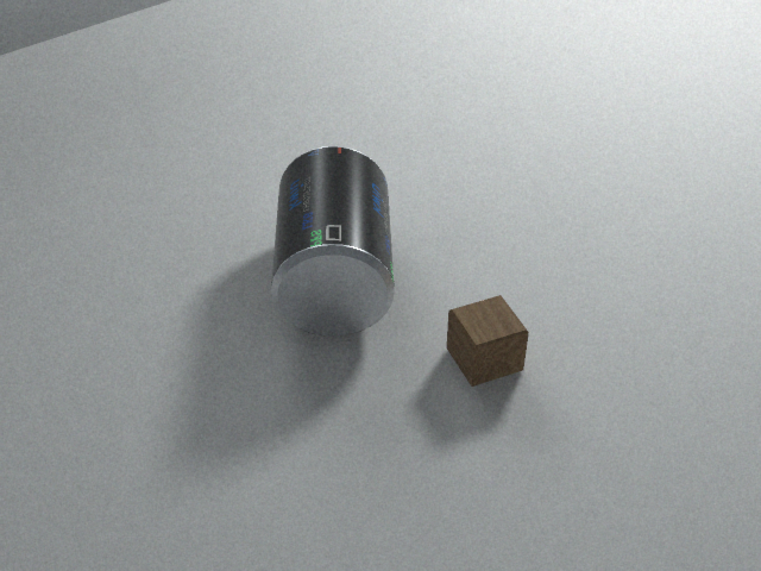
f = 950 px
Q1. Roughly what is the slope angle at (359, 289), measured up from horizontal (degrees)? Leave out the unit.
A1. 90

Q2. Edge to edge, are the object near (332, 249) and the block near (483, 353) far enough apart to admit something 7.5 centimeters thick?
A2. No

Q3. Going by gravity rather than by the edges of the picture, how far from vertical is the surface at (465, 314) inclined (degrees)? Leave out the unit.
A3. 90

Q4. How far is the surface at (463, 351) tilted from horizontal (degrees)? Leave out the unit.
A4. 90

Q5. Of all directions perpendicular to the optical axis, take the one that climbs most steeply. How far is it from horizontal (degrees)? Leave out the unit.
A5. 48

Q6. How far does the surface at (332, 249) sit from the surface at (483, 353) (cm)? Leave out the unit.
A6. 10.6

